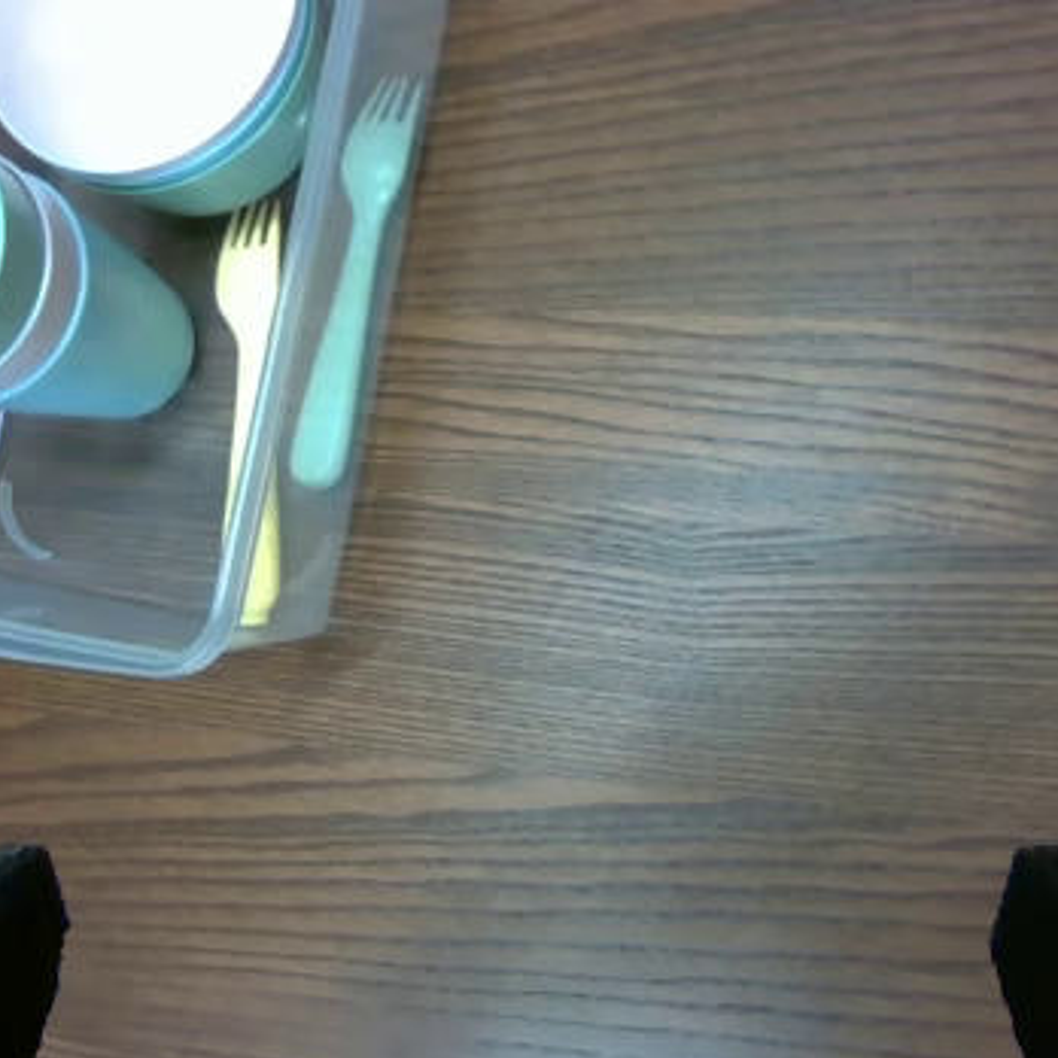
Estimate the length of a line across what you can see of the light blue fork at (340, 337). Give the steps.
Actual size ~ 13.4 cm
Edge pixels: (310, 488), (392, 79)
Size in pixels = sqrt((392 - 310)**2 + (488 - 79)**2) = 417 px
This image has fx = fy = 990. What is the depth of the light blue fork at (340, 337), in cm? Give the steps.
Depth = focal length * actual size / size in pixels = 990 * 13.4 / 417 = 31.8 cm
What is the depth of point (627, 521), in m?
0.343
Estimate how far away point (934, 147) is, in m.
0.333
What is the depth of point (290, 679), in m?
0.365
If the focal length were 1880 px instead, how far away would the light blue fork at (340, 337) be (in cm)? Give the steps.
Depth = focal length * actual size / size in pixels = 1880 * 13.4 / 417 = 60.4 cm
